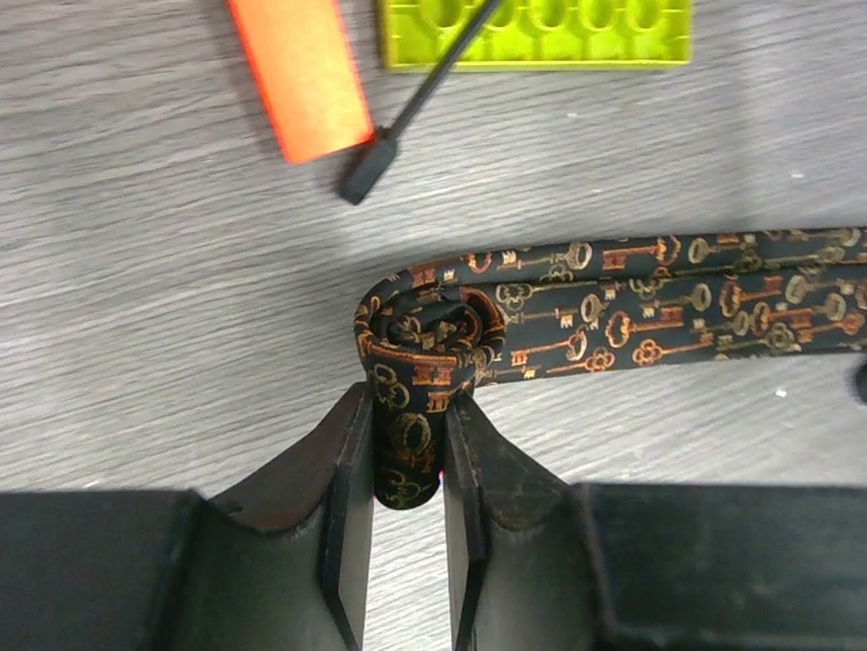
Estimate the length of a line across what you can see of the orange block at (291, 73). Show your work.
Physical size ≈ 2.5 cm
Edges: (257, 84), (351, 54)
Apparent size = √((351 − 257)² + (84 − 54)²) = 99 px
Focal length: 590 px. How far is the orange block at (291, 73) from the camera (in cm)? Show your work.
Depth = focal length × physical size / apparent size = 590 × 2.5 / 99 = 14.9 cm
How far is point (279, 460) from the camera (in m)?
0.095
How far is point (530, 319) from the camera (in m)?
0.185
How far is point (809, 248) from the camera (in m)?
0.219
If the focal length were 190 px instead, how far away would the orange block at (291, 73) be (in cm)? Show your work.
Depth = focal length × physical size / apparent size = 190 × 2.5 / 99 = 4.8 cm
